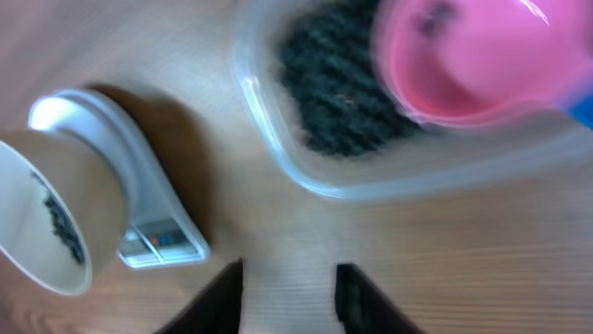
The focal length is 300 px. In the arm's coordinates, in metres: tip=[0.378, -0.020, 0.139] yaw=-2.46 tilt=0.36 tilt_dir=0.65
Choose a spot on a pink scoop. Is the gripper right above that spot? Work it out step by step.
Pink scoop: at (483, 59)
Spot straight below the gripper: (352, 161)
Gap right in the picture ~ 0.059 m
Gap up in the picture ~ 0.059 m
Picture right, in the arm's axes = (cos(yaw), sin(yaw)) = (cos(-2.46), sin(-2.46)) = (-0.777, -0.630)
Picture up, in the arm's axes = (-sin(yaw), cos(yaw)) = (0.630, -0.777)
Move = gap right * picture right + gap up * picture up = 0.059 * (-0.777, -0.630) + 0.059 * (0.630, -0.777) = (-0.009, -0.083) m
Goal = tip + move = (0.378, -0.020) + (-0.009, -0.083) = (0.369, -0.103) m
Distance to move = sqrt((-0.009)**2 + (-0.083)**2) = 0.083 m
Lined up (within 0.02 m)? 0.083 >= 0.02, so no
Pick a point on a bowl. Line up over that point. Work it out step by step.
Bowl: at (52, 166)
Spot straight below the gripper: (352, 161)
Gap right in the picture ~ -0.226 m
Gap up in the picture ~ -0.025 m
Picture right, in the arm's axes = (cos(yaw), sin(yaw)) = (cos(-2.46), sin(-2.46)) = (-0.777, -0.630)
Picture up, in the arm's axes = (-sin(yaw), cos(yaw)) = (0.630, -0.777)
Move = gap right * picture right + gap up * picture up = -0.226 * (-0.777, -0.630) + (-0.025) * (0.630, -0.777) = (0.160, 0.162) m
Goal = tip + move = (0.378, -0.020) + (0.160, 0.162) = (0.538, 0.142) m
Distance to move = sqrt(0.160**2 + 0.162**2) = 0.228 m
Lined up before the move (within 0.02 m)? 0.228 >= 0.02, so no
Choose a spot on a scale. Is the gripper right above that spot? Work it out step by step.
Scale: at (77, 112)
Spot straight below the gripper: (352, 161)
Gap right in the picture ~ -0.263 m
Gap up in the picture ~ 0.002 m
Picture right, in the arm's axes = (cos(yaw), sin(yaw)) = (cos(-2.46), sin(-2.46)) = (-0.777, -0.630)
Picture up, in the arm's axes = (-sin(yaw), cos(yaw)) = (0.630, -0.777)
Move = gap right * picture right + gap up * picture up = -0.263 * (-0.777, -0.630) + 0.002 * (0.630, -0.777) = (0.206, 0.164) m
Goal = tip + move = (0.378, -0.020) + (0.206, 0.164) = (0.584, 0.144) m
Distance to move = sqrt(0.206**2 + 0.164**2) = 0.263 m
Lined up (within 0.02 m)? 0.263 >= 0.02, so no
